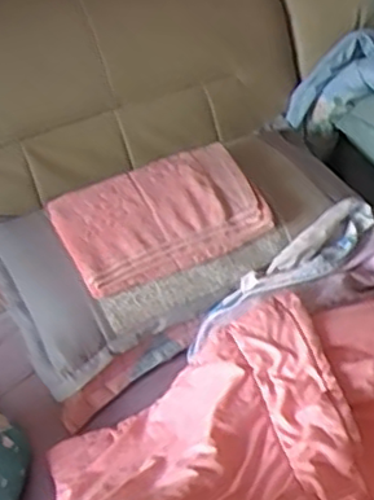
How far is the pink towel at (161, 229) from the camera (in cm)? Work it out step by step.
Edge pixels: (68, 253), (253, 186)
Physical size ≈ 36.4 cm
Size in the image = √((253 − 68)² + (253 − 186)²) = 197 px
Focal length ≈ 760 px
Depth = focal length × physical size ÷ size in the image = 760 × 36.4 ÷ 197 = 140.4 cm
